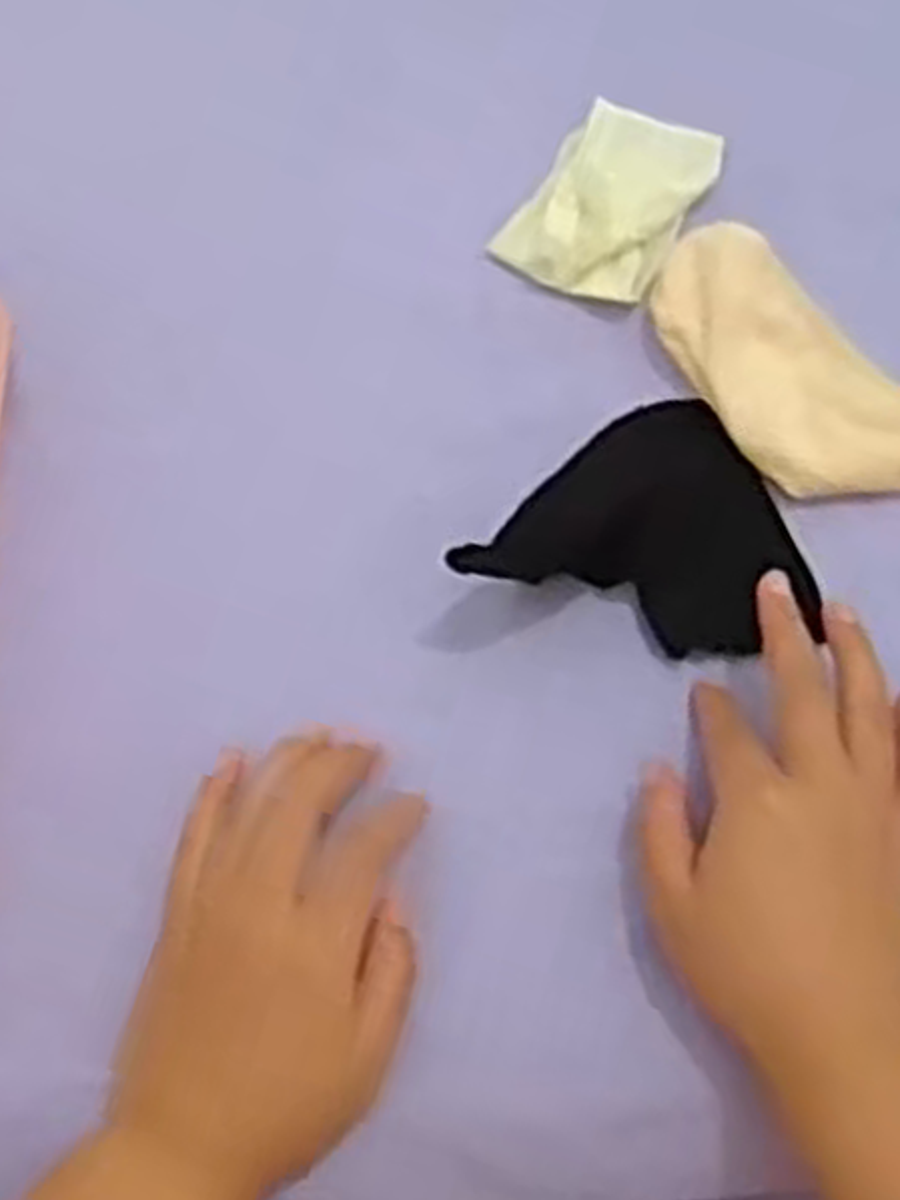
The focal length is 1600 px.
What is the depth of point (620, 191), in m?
0.666
